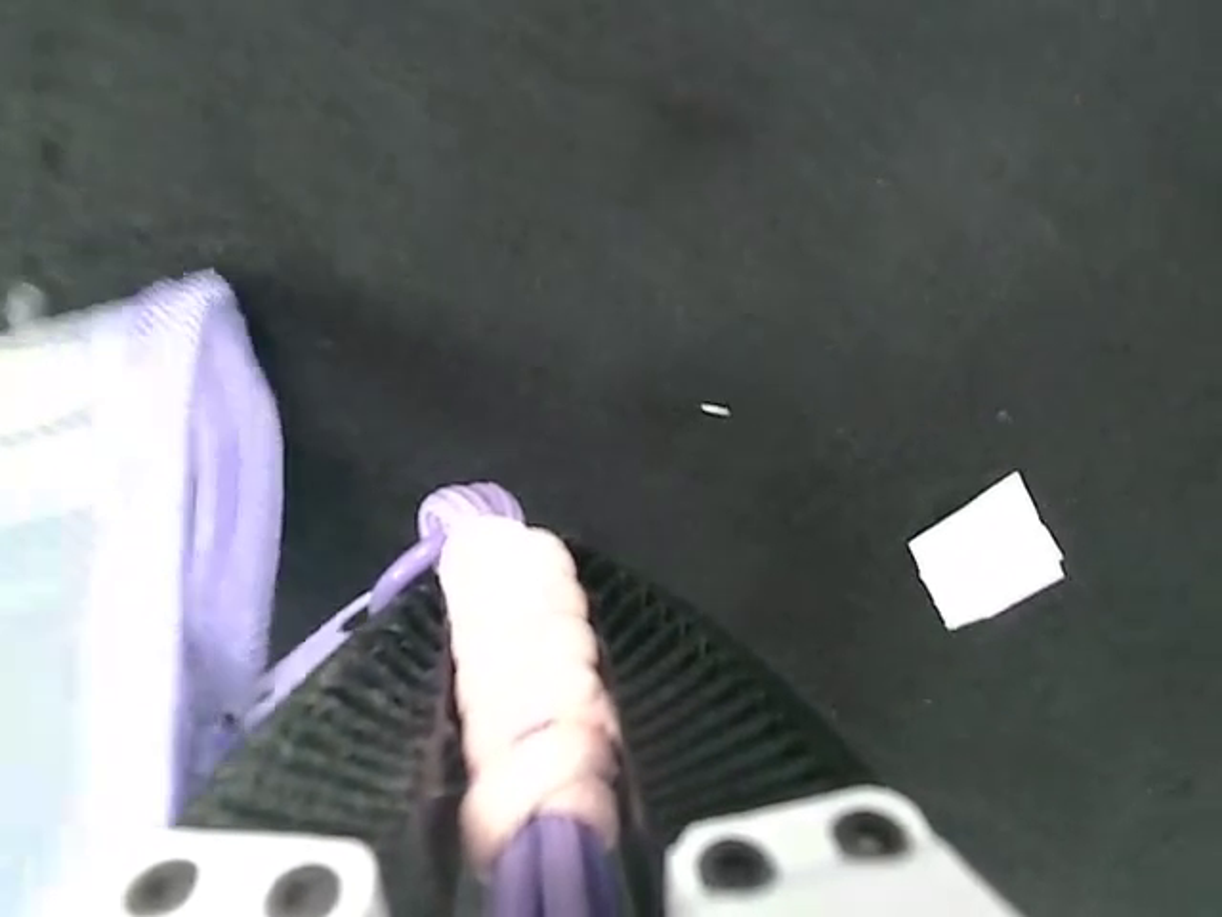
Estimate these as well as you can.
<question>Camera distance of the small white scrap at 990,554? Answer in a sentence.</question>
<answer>It's 16.0 cm away.</answer>
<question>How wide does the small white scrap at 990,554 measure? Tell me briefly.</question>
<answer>Probably around 2.3 cm.</answer>
